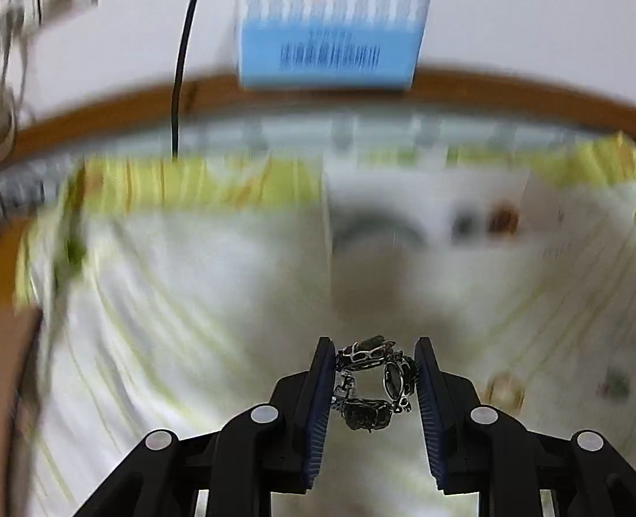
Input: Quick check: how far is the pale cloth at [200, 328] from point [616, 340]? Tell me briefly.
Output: Looks like 11.3 in.
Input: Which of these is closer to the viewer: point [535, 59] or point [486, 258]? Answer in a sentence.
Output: It's point [486, 258].
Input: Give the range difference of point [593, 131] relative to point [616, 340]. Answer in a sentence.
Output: Depth difference is 5.8 in.
